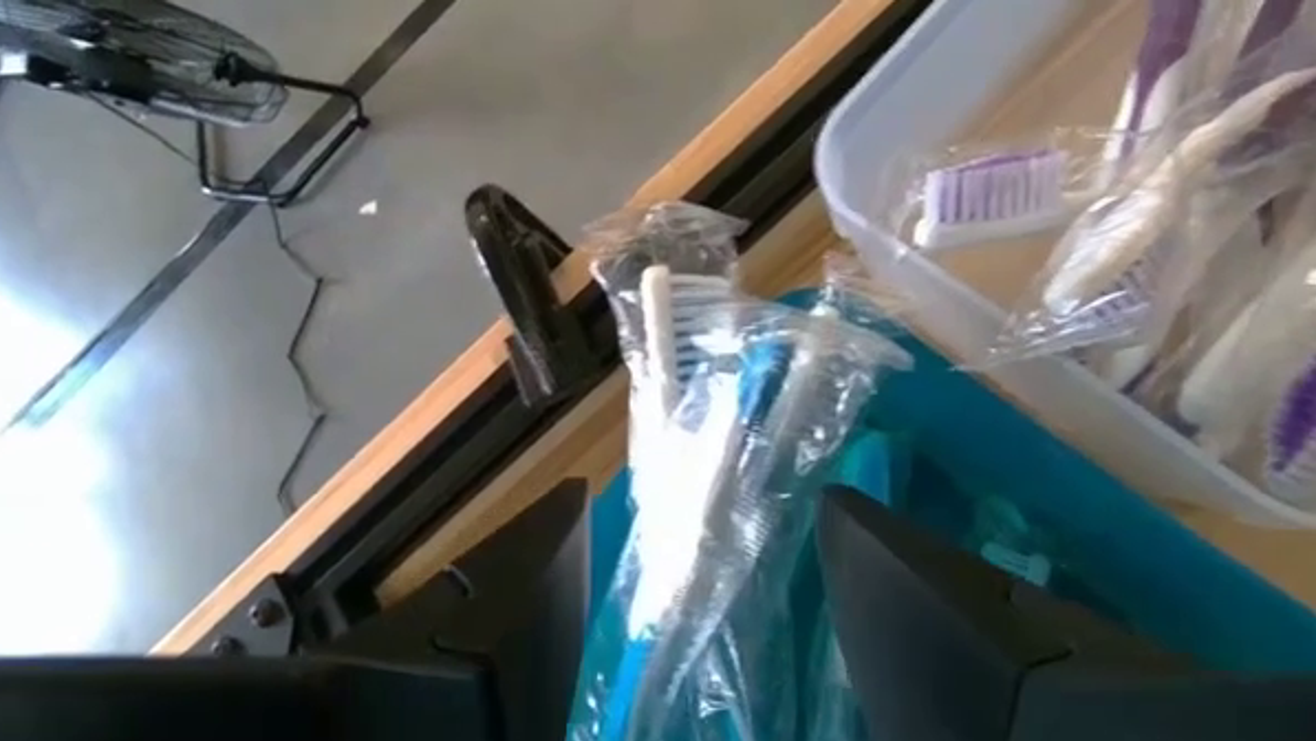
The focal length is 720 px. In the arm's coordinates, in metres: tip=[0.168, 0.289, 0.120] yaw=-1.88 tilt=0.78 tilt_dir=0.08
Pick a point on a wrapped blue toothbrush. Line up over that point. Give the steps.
Wrapped blue toothbrush: at (693, 475)
Going straight down, the gripper lands at: (747, 553)
Offset right in the picture ≈ -0.006 m
Offset up in the picture ≈ 0.014 m
Picture right, in the arm's axes = (cos(yaw), sin(yaw)) = (cos(-1.88), sin(-1.88)) = (-0.304, -0.953)
Picture up, in the arm's axes = (-sin(yaw), cos(yaw)) = (0.953, -0.304)
Move = offset right * picture right + offset up * picture up = -0.006 * (-0.304, -0.953) + 0.014 * (0.953, -0.304) = (0.015, 0.001) m
New position = tip + move = (0.168, 0.289) + (0.015, 0.001) = (0.183, 0.290) m
Distance to move = sqrt(0.015^2 + 0.001^2) = 0.015 m
Lined up before the move (within 0.02 m)? 0.015 < 0.02, so yes
